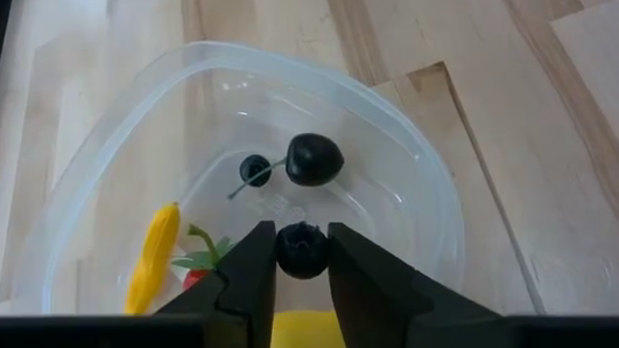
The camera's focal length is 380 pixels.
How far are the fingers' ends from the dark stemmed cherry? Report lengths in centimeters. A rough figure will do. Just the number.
6

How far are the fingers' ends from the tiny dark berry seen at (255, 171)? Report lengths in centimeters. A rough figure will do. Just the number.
8

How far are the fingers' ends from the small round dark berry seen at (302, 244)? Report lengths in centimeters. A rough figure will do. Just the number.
1

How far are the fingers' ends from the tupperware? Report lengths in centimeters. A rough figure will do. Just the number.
12

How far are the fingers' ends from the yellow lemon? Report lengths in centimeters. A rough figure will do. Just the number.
4

